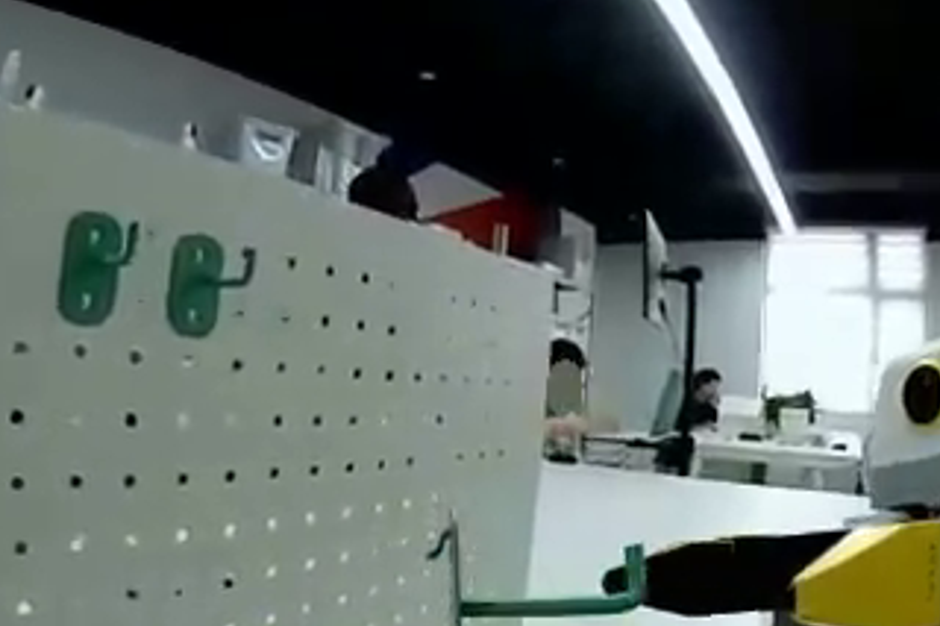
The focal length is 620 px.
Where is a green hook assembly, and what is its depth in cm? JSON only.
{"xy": [198, 280], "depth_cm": 25.5}
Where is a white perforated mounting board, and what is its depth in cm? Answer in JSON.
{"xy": [13, 551], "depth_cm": 19.1}
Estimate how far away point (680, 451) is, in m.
2.241
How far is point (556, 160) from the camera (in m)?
4.375
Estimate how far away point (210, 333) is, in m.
0.262
